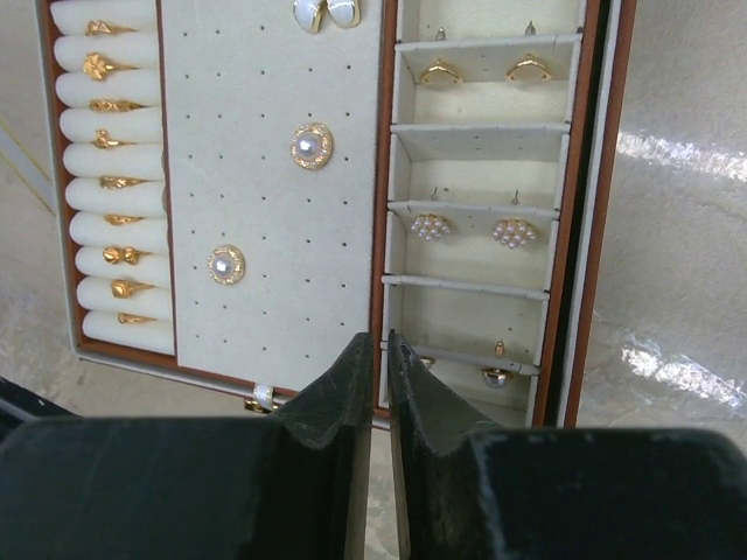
The left/right gap between the gripper fingers and the jewelry at (312, 142) measures 0.022 metres left.
The axial distance from the jaws to the jewelry at (312, 142) is 0.054 metres.
